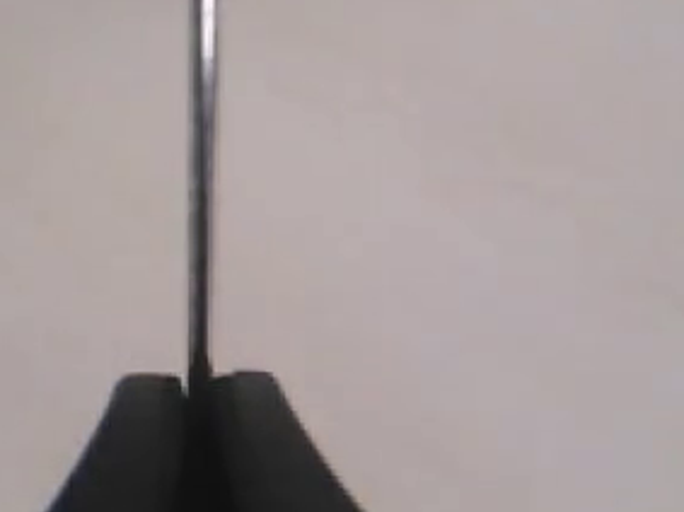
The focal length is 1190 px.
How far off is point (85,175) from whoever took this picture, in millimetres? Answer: 252 mm.
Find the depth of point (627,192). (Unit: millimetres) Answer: 211 mm.
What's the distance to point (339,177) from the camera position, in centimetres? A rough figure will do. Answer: 23 cm.
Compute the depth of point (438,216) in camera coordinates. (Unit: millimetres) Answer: 224 mm.
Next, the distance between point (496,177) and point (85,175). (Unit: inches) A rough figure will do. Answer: 4 in.
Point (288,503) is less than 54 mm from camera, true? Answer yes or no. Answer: No.
